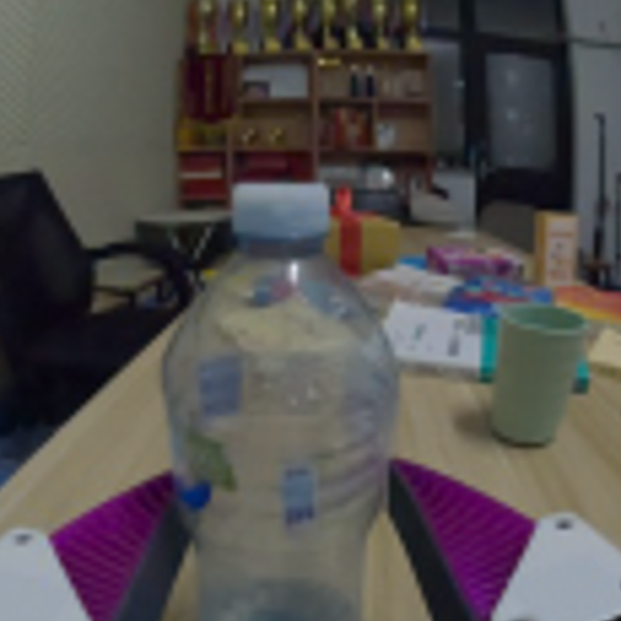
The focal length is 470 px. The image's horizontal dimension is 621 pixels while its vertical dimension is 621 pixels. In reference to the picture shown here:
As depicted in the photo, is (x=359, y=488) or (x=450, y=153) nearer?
(x=359, y=488)

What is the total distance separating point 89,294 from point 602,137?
3.842 metres

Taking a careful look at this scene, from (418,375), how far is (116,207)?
7.949ft

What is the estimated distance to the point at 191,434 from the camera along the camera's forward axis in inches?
4.64

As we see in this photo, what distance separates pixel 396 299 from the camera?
728mm

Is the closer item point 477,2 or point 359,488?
point 359,488

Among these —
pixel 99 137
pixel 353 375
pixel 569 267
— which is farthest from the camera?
pixel 99 137

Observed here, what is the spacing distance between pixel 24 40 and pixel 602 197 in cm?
405.4

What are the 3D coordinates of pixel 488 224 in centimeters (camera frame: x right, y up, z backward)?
(118.2, 55.8, -293.2)

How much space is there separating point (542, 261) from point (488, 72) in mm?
3091

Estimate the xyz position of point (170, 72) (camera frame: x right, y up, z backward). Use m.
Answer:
(-0.988, 1.672, -2.930)

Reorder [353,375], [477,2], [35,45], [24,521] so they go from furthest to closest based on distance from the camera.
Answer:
1. [477,2]
2. [35,45]
3. [24,521]
4. [353,375]

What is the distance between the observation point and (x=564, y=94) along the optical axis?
3172 millimetres

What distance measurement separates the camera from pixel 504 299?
72.0 cm

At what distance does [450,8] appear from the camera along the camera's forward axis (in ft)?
10.099

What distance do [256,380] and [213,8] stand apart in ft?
12.521

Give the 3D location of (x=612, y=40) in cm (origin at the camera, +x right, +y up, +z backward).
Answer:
(266.4, 227.5, -291.6)

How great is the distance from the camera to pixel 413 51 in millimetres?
2903

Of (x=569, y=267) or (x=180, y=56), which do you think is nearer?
(x=569, y=267)

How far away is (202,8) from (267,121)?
107.9 centimetres

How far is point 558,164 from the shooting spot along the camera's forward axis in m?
3.357

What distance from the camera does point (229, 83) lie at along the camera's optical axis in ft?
10.175

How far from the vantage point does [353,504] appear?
12.8 cm
